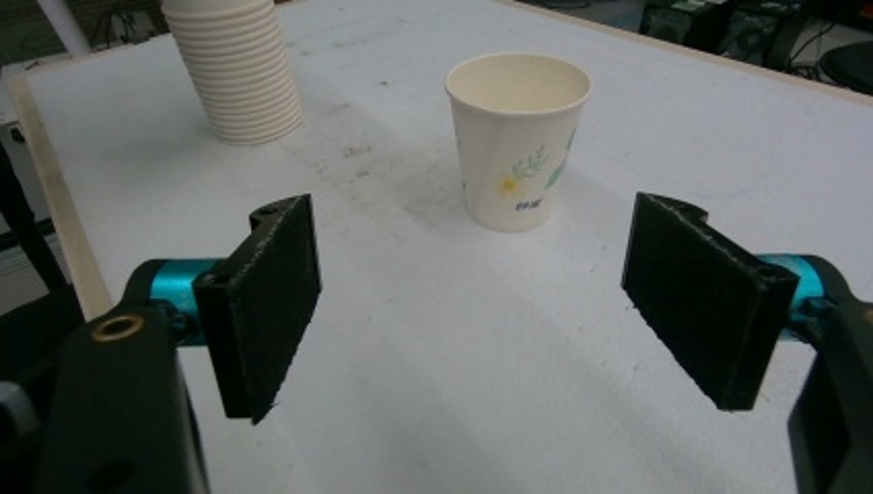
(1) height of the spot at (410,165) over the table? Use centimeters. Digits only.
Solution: 0.0
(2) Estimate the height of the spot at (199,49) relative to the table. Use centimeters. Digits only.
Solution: 7.2
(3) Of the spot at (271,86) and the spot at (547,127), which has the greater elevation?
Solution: spot at (547,127)
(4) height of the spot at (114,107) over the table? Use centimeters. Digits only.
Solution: 0.0
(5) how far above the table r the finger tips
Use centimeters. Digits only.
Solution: 9.4
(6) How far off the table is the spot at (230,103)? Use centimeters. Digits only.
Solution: 3.4
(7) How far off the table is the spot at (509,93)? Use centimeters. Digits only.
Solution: 6.1
